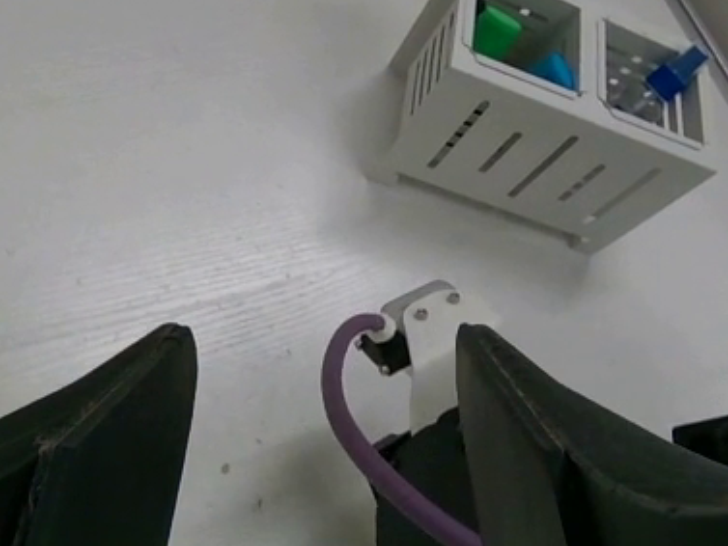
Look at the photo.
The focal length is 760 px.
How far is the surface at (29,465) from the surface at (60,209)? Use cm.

~39.5 cm

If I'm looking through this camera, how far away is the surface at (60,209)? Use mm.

~442 mm

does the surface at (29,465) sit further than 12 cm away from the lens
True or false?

false

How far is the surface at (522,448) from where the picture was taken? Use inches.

~3.6 in

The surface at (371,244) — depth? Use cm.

~51.1 cm

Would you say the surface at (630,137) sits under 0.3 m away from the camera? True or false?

false

